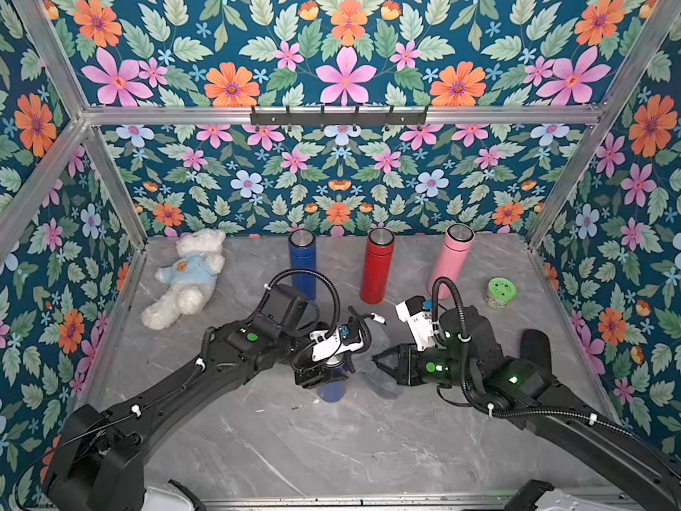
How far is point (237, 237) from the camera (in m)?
1.253
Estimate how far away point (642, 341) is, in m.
0.878
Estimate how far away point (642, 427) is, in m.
0.876
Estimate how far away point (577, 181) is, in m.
1.073
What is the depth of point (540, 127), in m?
0.991
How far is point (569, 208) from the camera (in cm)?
111.0
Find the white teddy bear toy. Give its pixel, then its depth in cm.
(187, 281), 103.3 cm
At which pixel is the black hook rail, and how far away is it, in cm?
(323, 119), 93.5 cm
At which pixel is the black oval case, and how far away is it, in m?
(535, 346), 0.988 m
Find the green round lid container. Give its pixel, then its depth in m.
(500, 291), 1.044 m
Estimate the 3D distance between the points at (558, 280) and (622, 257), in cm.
24.0
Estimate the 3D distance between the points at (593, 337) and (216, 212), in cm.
105.1
